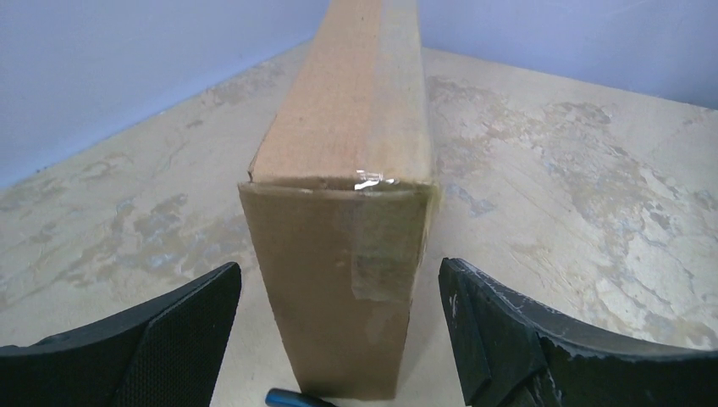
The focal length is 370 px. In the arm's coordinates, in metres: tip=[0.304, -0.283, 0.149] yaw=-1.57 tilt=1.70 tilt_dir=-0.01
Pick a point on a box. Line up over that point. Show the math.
Box: pixel (339, 191)
Spot straight below the gripper: (345, 266)
Offset right in the picture ≈ 0.003 m
Offset up in the picture ≈ -0.007 m (as if seen from straight overhead; perspective puts the point's pixel above the landing spot)
Picture right, in the arm's axes = (cos(yaw), sin(yaw)) = (cos(-1.57), sin(-1.57)) = (0.001, -1.000)
Picture up, in the arm's axes = (-sin(yaw), cos(yaw)) = (1.000, 0.001)
Move = offset right × picture right + offset up × picture up = 0.003 × (0.001, -1.000) + (-0.007) × (1.000, 0.001) = (-0.007, -0.003) m
Target = tip + move = (0.304, -0.283) + (-0.007, -0.003) = (0.297, -0.286) m
Length of the move = √((-0.007)² + (-0.003)²) = 0.008 m
Already lined up (within 0.02 m)? 0.008 < 0.02, so yes
